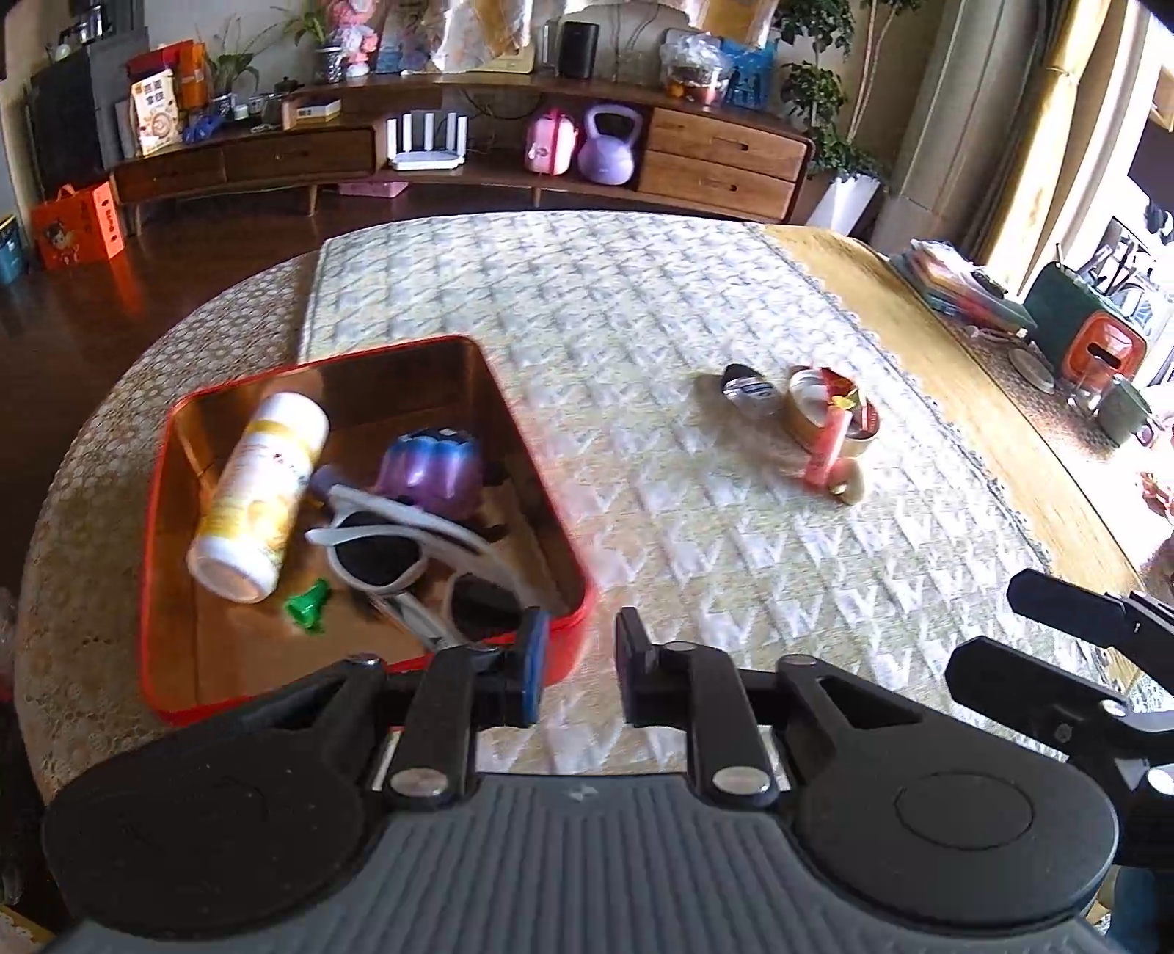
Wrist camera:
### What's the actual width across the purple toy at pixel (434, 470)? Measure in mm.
48 mm

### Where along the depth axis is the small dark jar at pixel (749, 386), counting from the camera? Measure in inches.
14 in

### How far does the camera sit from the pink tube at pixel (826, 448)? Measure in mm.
322 mm

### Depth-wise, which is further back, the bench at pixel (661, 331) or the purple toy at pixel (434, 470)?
the bench

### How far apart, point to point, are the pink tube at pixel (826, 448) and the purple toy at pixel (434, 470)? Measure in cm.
24 cm

